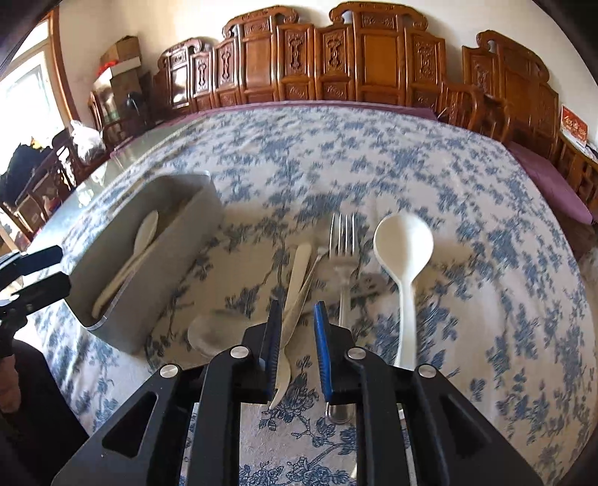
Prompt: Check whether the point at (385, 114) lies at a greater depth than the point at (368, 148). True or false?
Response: true

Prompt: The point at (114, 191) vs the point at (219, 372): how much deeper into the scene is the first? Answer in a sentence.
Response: The point at (114, 191) is farther from the camera than the point at (219, 372) by 13.3 inches.

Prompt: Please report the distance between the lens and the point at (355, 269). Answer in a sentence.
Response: The estimated depth of the point at (355, 269) from the camera is 7.9 inches.

